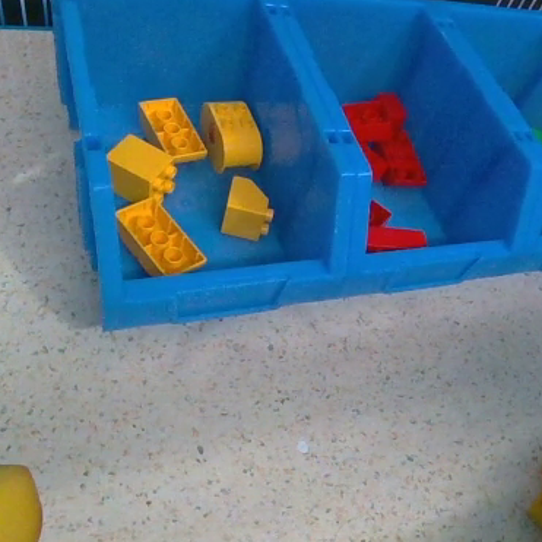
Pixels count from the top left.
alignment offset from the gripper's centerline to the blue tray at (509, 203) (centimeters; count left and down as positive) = [-14.2, 6.3]
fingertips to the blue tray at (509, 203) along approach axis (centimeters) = 34.4
